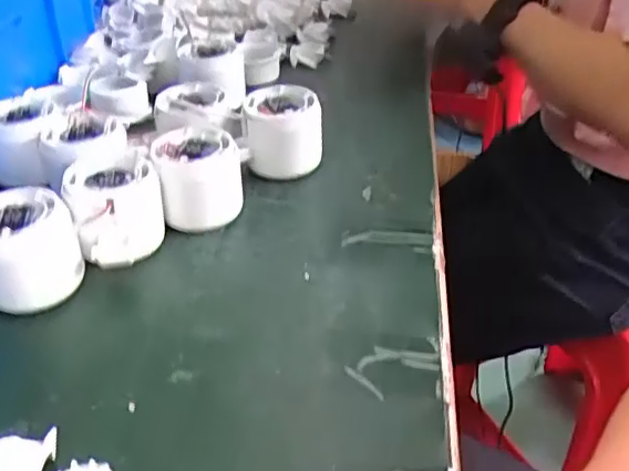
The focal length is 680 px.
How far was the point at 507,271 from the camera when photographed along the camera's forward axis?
761mm

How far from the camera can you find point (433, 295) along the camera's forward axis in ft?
1.284

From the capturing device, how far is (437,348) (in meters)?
0.349

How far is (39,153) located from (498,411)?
1.008m

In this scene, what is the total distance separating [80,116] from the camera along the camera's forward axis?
0.477 meters

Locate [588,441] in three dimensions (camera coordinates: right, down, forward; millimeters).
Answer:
(347, 262, 870)

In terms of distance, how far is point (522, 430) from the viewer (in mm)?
1317

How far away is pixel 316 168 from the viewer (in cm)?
50.6

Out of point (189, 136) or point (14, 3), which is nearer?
point (189, 136)

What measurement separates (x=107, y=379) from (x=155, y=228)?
11.4cm

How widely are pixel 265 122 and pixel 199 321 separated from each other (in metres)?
0.159

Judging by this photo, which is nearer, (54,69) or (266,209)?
(266,209)

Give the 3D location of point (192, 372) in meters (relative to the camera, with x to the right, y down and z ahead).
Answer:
(-0.062, 0.070, 0.343)

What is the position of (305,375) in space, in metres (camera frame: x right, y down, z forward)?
(-0.005, 0.071, 0.344)

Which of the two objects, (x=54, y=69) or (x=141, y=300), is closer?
(x=141, y=300)

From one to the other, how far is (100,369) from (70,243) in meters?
0.083

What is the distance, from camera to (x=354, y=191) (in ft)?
1.566

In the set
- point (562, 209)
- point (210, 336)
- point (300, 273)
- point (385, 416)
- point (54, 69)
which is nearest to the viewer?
point (385, 416)

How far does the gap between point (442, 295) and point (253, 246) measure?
12.4 centimetres

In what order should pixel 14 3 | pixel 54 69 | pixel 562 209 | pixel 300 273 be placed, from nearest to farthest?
pixel 300 273 → pixel 14 3 → pixel 54 69 → pixel 562 209

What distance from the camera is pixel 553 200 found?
2.364 feet

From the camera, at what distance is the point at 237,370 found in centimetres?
34.7

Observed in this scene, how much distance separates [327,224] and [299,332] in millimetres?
100
